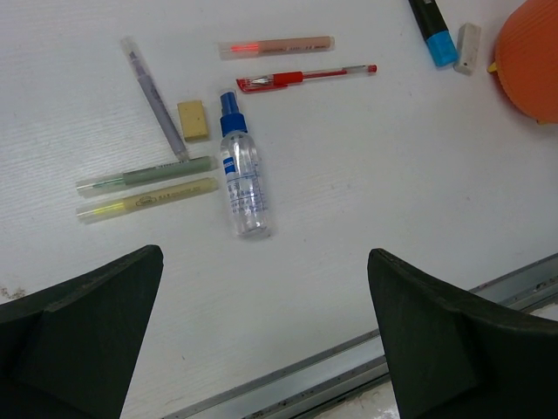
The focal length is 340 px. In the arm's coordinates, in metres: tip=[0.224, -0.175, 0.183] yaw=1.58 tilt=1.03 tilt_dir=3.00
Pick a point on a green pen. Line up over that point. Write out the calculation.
Green pen: pixel (144, 175)
Where the gripper would land: (225, 256)
Gap right in the image ≈ -0.072 m
Gap up in the image ≈ 0.069 m
Image right, in the arm's axes = (cos(yaw), sin(yaw)) = (cos(1.58), sin(1.58)) = (-0.009, 1.000)
Image up, in the arm's axes = (-sin(yaw), cos(yaw)) = (-1.000, -0.009)
Move = gap right × image right + gap up × image up = -0.072 × (-0.009, 1.000) + 0.069 × (-1.000, -0.009) = (-0.068, -0.073) m
New position = tip + move = (0.224, -0.175) + (-0.068, -0.073) = (0.156, -0.248) m
Distance to move = √((-0.068)² + (-0.073)²) = 0.100 m
Lined up before the move (within 0.02 m)? 0.100 ≥ 0.02, so no
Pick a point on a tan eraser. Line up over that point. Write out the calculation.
Tan eraser: pixel (193, 119)
Where the gripper would land: (225, 256)
Gap right in the image ≈ -0.034 m
Gap up in the image ≈ 0.121 m
Image right, in the arm's axes = (cos(yaw), sin(yaw)) = (cos(1.58), sin(1.58)) = (-0.009, 1.000)
Image up, in the arm's axes = (-sin(yaw), cos(yaw)) = (-1.000, -0.009)
Move = gap right × image right + gap up × image up = -0.034 × (-0.009, 1.000) + 0.121 × (-1.000, -0.009) = (-0.121, -0.035) m
New position = tip + move = (0.224, -0.175) + (-0.121, -0.035) = (0.103, -0.210) m
Distance to move = √((-0.121)² + (-0.035)²) = 0.126 m
Lined up before the move (within 0.02 m)? 0.126 ≥ 0.02, so no
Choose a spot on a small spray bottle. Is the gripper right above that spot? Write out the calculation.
Small spray bottle: pixel (242, 179)
Where the gripper would land: (225, 256)
Gap right in the image ≈ 0.010 m
Gap up in the image ≈ 0.065 m
Image right, in the arm's axes = (cos(yaw), sin(yaw)) = (cos(1.58), sin(1.58)) = (-0.009, 1.000)
Image up, in the arm's axes = (-sin(yaw), cos(yaw)) = (-1.000, -0.009)
Move = gap right × image right + gap up × image up = 0.010 × (-0.009, 1.000) + 0.065 × (-1.000, -0.009) = (-0.065, 0.009) m
New position = tip + move = (0.224, -0.175) + (-0.065, 0.009) = (0.159, -0.166) m
Distance to move = √((-0.065)² + 0.009²) = 0.066 m
Lined up (within 0.02 m)? 0.066 ≥ 0.02, so no
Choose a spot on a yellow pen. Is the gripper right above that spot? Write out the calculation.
Yellow pen: pixel (144, 199)
Where the gripper would land: (225, 256)
Gap right in the image ≈ -0.072 m
Gap up in the image ≈ 0.048 m
Image right, in the arm's axes = (cos(yaw), sin(yaw)) = (cos(1.58), sin(1.58)) = (-0.009, 1.000)
Image up, in the arm's axes = (-sin(yaw), cos(yaw)) = (-1.000, -0.009)
Move = gap right × image right + gap up × image up = -0.072 × (-0.009, 1.000) + 0.048 × (-1.000, -0.009) = (-0.047, -0.072) m
New position = tip + move = (0.224, -0.175) + (-0.047, -0.072) = (0.177, -0.247) m
Distance to move = √((-0.047)² + (-0.072)²) = 0.086 m
Lined up (within 0.02 m)? 0.086 ≥ 0.02, so no
